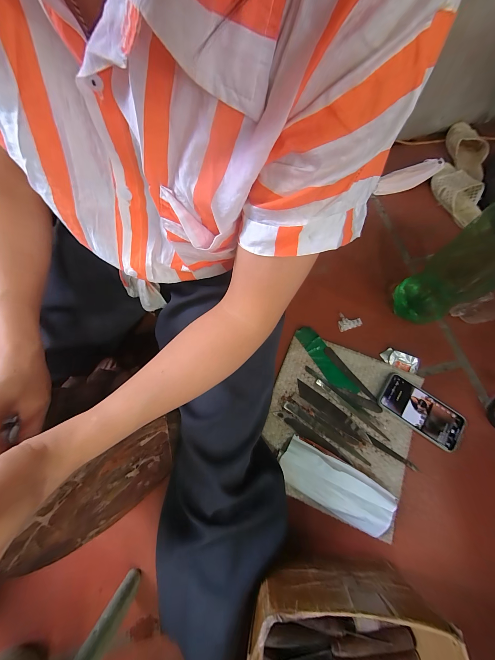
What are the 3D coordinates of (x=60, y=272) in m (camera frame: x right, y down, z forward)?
(-0.260, -0.080, 0.342)

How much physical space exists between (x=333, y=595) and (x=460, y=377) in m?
0.442

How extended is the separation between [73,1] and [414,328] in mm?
639

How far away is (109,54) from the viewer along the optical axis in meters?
0.134

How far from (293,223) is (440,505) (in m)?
0.567

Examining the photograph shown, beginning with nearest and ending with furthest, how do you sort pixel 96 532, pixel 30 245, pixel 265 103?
pixel 265 103, pixel 30 245, pixel 96 532

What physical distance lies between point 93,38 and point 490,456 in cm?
71.7

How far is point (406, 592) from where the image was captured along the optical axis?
32.9 cm

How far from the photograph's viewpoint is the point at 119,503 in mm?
367

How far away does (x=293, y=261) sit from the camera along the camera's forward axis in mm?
209

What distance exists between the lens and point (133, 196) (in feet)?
0.799

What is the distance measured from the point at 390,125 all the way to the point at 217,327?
193 mm

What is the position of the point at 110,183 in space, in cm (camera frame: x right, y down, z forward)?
(-13.1, -14.0, 23.5)

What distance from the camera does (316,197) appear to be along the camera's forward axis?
0.556 ft

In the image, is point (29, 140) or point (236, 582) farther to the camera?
point (236, 582)

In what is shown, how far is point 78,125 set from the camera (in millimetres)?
194

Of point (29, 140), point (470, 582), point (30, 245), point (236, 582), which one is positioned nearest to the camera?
point (29, 140)

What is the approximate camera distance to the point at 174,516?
38.0 cm

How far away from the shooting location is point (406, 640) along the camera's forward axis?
33.2cm

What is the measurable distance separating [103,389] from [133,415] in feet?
0.470

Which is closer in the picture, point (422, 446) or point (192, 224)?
point (192, 224)

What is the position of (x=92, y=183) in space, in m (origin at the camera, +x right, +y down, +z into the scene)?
(-0.144, -0.137, 0.229)

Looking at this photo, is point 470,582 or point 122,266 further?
point 470,582
